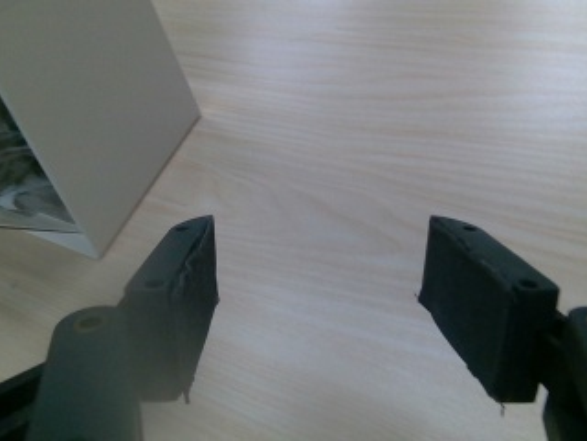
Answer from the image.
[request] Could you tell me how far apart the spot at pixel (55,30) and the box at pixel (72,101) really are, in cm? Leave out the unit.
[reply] 3.2
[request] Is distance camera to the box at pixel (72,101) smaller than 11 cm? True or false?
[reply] False.
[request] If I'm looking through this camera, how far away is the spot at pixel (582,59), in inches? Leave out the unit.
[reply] 10.2
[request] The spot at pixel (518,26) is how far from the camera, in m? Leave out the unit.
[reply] 0.288
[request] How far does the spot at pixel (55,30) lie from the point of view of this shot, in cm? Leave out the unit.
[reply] 17.5
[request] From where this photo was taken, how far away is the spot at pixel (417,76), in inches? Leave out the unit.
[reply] 10.9
